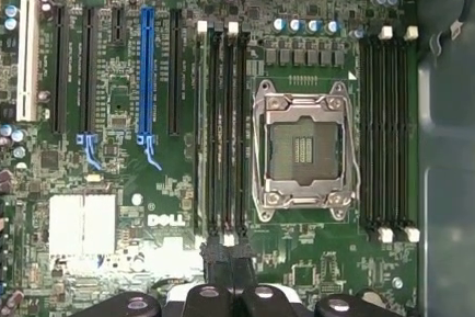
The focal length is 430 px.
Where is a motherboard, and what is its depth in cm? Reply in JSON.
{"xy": [183, 102], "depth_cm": 31.4}
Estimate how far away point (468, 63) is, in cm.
28.1
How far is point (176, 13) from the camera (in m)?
0.313
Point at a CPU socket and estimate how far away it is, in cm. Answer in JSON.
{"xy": [305, 168], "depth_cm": 31.8}
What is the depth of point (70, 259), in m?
0.301
